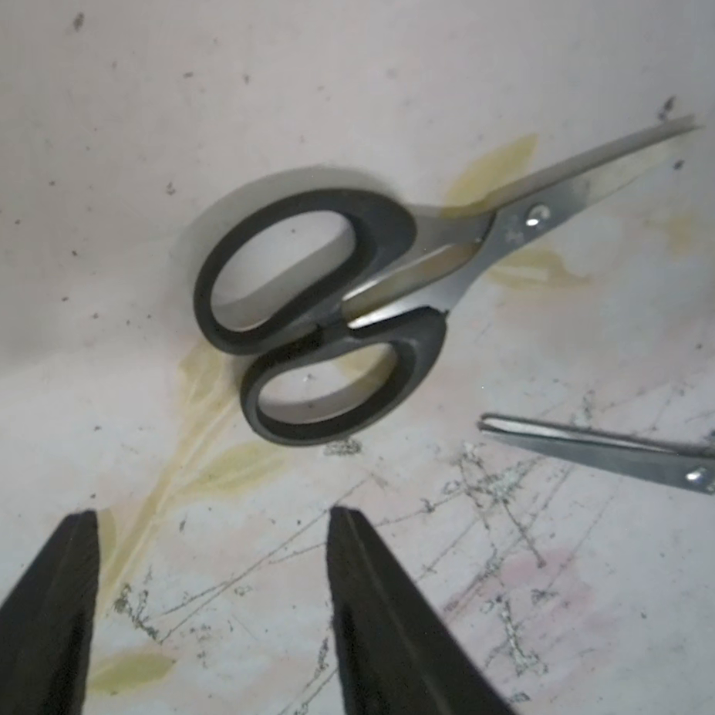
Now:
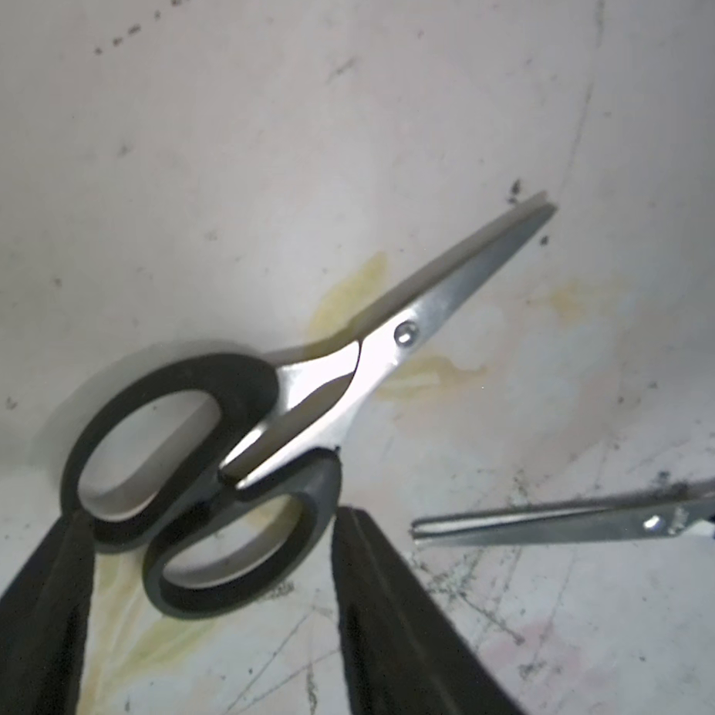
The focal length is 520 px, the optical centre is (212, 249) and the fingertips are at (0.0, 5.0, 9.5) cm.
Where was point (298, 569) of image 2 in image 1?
[375, 425]
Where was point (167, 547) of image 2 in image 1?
[275, 364]
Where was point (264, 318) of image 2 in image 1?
[415, 169]
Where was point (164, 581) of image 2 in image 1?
[257, 402]
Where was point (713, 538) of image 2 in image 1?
out of view
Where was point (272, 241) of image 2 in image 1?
[443, 94]
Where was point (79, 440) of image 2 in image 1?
[222, 241]
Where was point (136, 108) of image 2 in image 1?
out of view
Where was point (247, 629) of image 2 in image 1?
[308, 479]
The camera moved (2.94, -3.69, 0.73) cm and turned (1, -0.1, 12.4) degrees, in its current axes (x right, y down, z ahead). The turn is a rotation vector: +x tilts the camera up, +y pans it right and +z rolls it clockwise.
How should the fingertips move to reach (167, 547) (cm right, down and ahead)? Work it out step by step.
In image 1: (275, 364)
Lens distortion: small
Without the rotation = (275, 364) rotated by (-1, 0.1, -12.4) degrees = (300, 357)
Disparity in y = 357 − 547 = -190 px
Pixels from centre = 357 − 249 = 108 px
Depth = (focal length × move down − pixels from centre × move ahead) / disparity = (520 × (-3.69) − 108 × 0.73) / (-190) = (-1918.8 − 78.84) / (-190) = -1997.64 / (-190) = 10.5 cm
Right of the camera ≈ -0.9 cm
Down from the camera ≈ 5.6 cm
From the fingertips = (right, down, depth) − fingertips = (-0.9, 5.6, 10.5) − (0.0, 5.0, 9.5) = (-0.9, 0.6, 1.0) cm
Would closing now pinch that exact spot? maybe
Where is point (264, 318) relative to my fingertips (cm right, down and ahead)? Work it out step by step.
In image 1: (415, 169)
Lens distortion: small
Without the rotation = (415, 169) rotated by (-1, 0.1, -12.4) degrees = (394, 136)
Disparity in y = 136 − 318 = -182 px
Pixels from centre = 136 − 249 = -113 px
Depth = (focal length × move down − pixels from centre × move ahead) / disparity = (520 × (-3.69) − (-113) × 0.73) / (-182) = (-1918.8 − (-82.49)) / (-182) = -1836.31 / (-182) = 10.1 cm
Right of the camera = (x − centre x) × depth / focal length = (264 − 212) × 10.1 / 520 = 1.0 cm
Down from the camera = (y − centre y) × depth / focal length = (318 − 249) × 10.1 / 520 = 1.3 cm
From the fingertips = (right, down, depth) − fingertips = (1.0, 1.3, 10.1) − (0.0, 5.0, 9.5) = (1.0, -3.7, 0.6) cm
Would closing now pinch that exact spot? no
